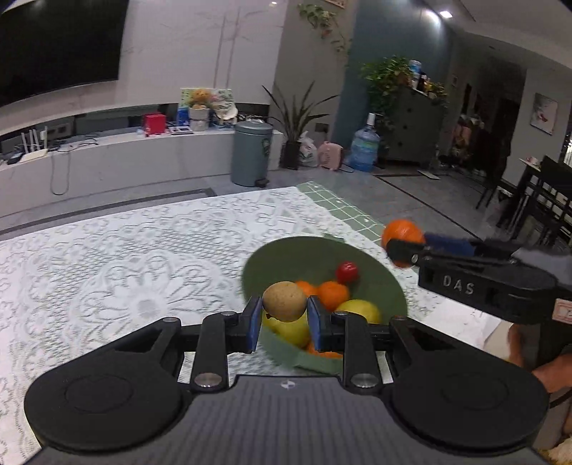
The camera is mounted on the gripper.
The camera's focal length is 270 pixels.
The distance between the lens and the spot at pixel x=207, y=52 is 1.5 m.
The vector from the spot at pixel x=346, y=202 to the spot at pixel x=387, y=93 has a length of 2.3 m.
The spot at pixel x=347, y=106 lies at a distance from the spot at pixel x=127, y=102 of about 2.0 m.
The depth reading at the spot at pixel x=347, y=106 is 2.4 m.
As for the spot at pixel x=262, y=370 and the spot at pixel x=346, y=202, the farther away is the spot at pixel x=346, y=202.
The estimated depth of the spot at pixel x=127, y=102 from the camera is 1.4 m.
